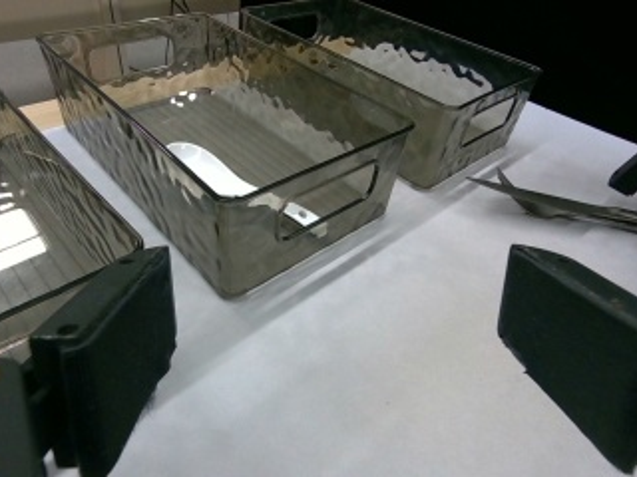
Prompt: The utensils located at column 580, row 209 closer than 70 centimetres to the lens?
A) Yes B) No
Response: A

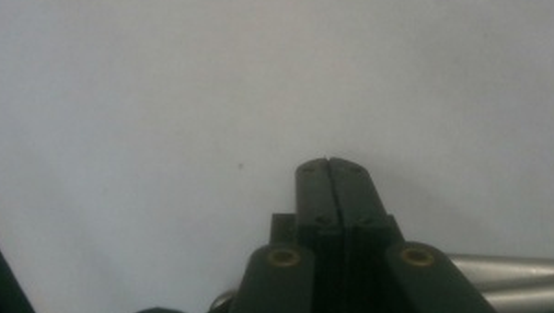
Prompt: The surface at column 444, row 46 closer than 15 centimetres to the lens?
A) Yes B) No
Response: A

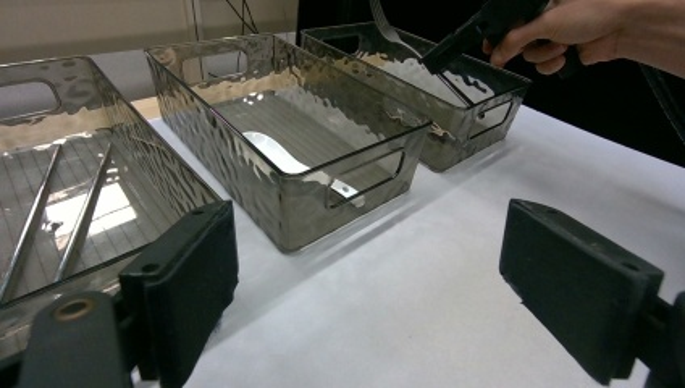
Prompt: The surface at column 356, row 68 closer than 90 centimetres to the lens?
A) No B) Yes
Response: B

